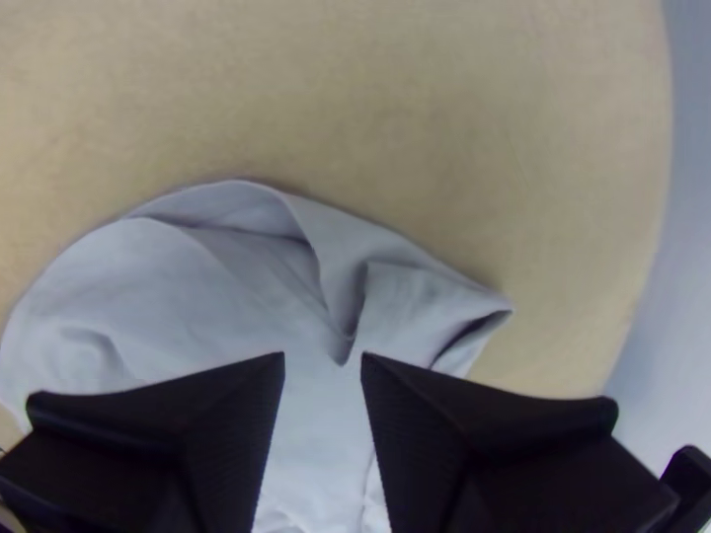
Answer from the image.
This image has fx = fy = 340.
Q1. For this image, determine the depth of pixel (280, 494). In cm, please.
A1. 22.7 centimeters.

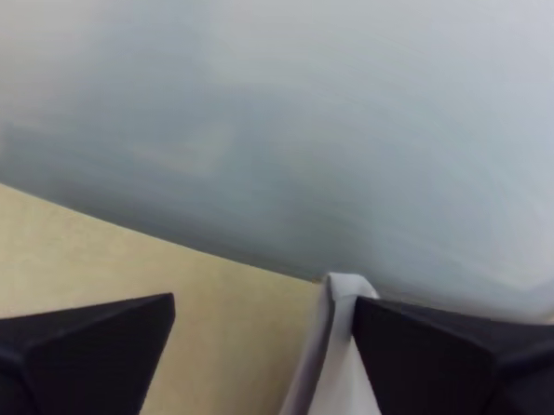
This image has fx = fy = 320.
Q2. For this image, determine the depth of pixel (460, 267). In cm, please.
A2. 43.2 centimeters.

